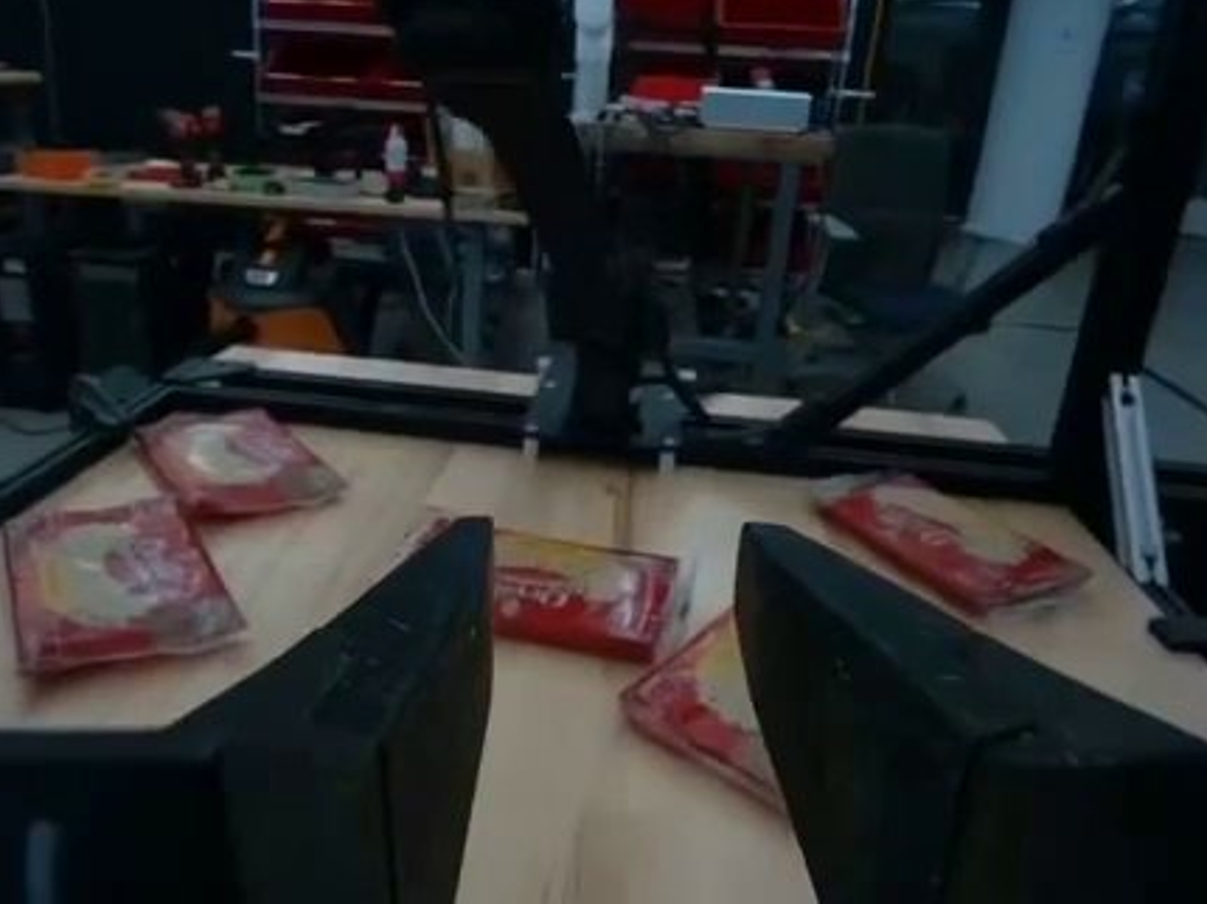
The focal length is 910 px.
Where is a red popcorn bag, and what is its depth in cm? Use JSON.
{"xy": [237, 467], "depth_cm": 64.5}
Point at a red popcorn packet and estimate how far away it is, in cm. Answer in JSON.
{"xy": [119, 593], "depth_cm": 48.8}
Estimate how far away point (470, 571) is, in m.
0.09
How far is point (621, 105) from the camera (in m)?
2.92
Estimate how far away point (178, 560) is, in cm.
52.8
